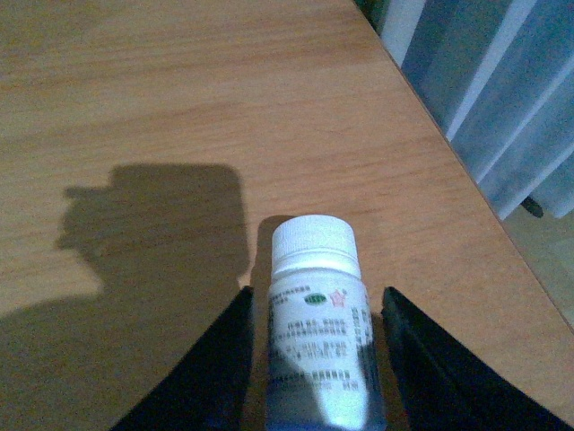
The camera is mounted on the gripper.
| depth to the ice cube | No ice cube in view. |
